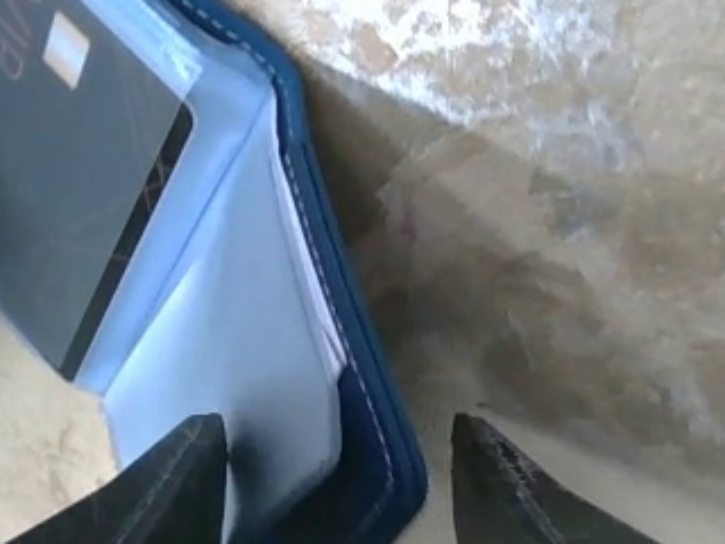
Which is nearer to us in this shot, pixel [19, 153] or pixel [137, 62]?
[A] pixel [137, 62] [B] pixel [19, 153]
A
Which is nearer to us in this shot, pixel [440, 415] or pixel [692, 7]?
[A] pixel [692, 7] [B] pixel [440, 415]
A
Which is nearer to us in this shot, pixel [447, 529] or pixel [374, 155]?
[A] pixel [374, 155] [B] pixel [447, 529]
A
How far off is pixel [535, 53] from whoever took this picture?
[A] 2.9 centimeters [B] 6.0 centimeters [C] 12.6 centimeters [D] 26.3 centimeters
C
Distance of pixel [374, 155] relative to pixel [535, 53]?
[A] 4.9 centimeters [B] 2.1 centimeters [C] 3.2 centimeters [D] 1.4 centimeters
C
